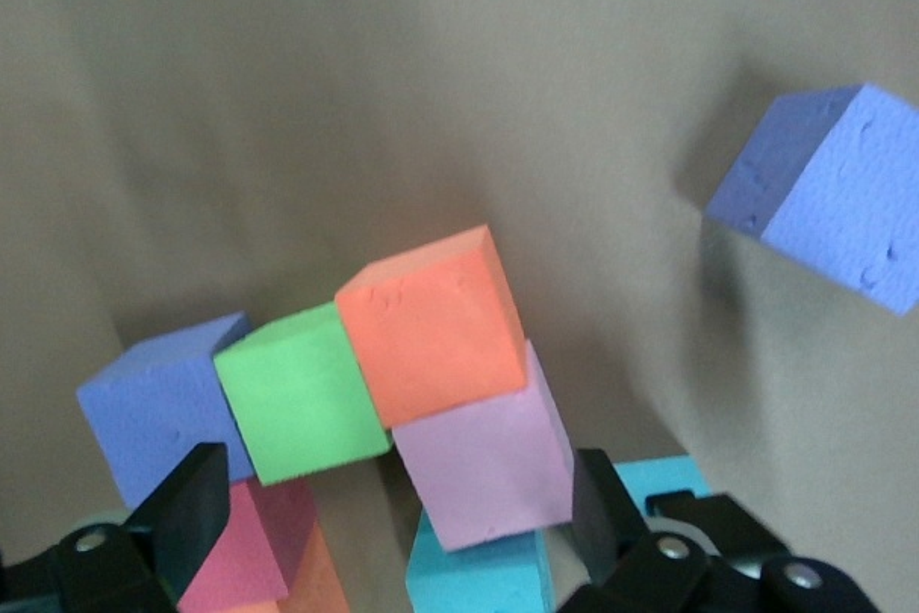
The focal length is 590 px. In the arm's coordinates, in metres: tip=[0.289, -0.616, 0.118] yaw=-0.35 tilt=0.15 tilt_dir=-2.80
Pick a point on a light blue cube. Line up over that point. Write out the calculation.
Light blue cube: at (822, 182)
Going straight down, the gripper lands at: (433, 382)
Error right in the image ~ 0.137 m
Error up in the image ~ 0.077 m
Image right, in the arm's axes = (cos(yaw), sin(yaw)) = (cos(-0.35), sin(-0.35)) = (0.939, -0.343)
Image up, in the arm's axes = (-sin(yaw), cos(yaw)) = (0.343, 0.939)
Move = error right * image right + error up * image up = 0.137 * (0.939, -0.343) + 0.077 * (0.343, 0.939) = (0.155, 0.025) m
Target = tip + move = (0.289, -0.616) + (0.155, 0.025) = (0.444, -0.591) m
Length of the move = sqrt(0.155**2 + 0.025**2) = 0.157 m
Already lined up (within 0.02 m)? 0.157 >= 0.02, so no
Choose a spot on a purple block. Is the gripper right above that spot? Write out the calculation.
Purple block: at (489, 462)
Going straight down, the gripper lands at: (433, 382)
Error right in the image ~ 0.022 m
Error up in the image ~ -0.034 m
Image right, in the arm's axes = (cos(yaw), sin(yaw)) = (cos(-0.35), sin(-0.35)) = (0.939, -0.343)
Image up, in the arm's axes = (-sin(yaw), cos(yaw)) = (0.343, 0.939)
Move = error right * image right + error up * image up = 0.022 * (0.939, -0.343) + (-0.034) * (0.343, 0.939) = (0.009, -0.039) m
Target = tip + move = (0.289, -0.616) + (0.009, -0.039) = (0.298, -0.655) m
Length of the move = sqrt(0.009**2 + (-0.039)**2) = 0.040 m
Lined up (within 0.02 m)? 0.040 >= 0.02, so no
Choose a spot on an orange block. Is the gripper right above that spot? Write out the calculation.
Orange block: at (429, 314)
Going straight down, the gripper lands at: (433, 382)
Error right in the image ~ 0.000 m
Error up in the image ~ 0.028 m
Image right, in the arm's axes = (cos(yaw), sin(yaw)) = (cos(-0.35), sin(-0.35)) = (0.939, -0.343)
Image up, in the arm's axes = (-sin(yaw), cos(yaw)) = (0.343, 0.939)
Move = error right * image right + error up * image up = 0.000 * (0.939, -0.343) + 0.028 * (0.343, 0.939) = (0.010, 0.026) m
Target = tip + move = (0.289, -0.616) + (0.010, 0.026) = (0.299, -0.590) m
Length of the move = sqrt(0.010**2 + 0.026**2) = 0.028 m
Lined up (within 0.02 m)? 0.028 >= 0.02, so no
